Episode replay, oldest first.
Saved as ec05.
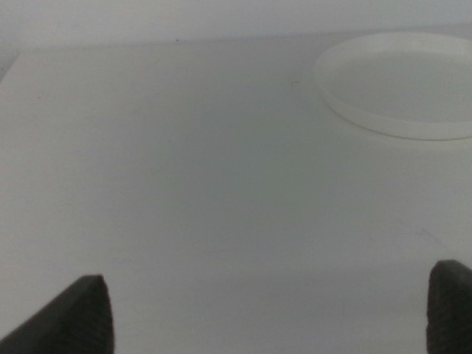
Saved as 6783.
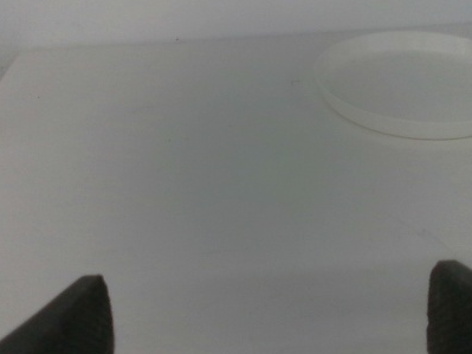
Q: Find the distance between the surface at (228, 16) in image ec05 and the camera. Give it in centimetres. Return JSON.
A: {"estimate_cm": 60.6}
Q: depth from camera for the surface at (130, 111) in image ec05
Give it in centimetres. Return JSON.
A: {"estimate_cm": 49.4}
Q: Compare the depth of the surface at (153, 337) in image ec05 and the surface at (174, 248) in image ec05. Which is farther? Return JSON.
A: {"estimate": "surface at (174, 248) in image ec05"}
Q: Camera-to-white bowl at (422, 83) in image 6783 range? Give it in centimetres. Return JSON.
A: {"estimate_cm": 50.4}
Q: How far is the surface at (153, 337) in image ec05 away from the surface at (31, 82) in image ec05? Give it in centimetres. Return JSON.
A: {"estimate_cm": 36.7}
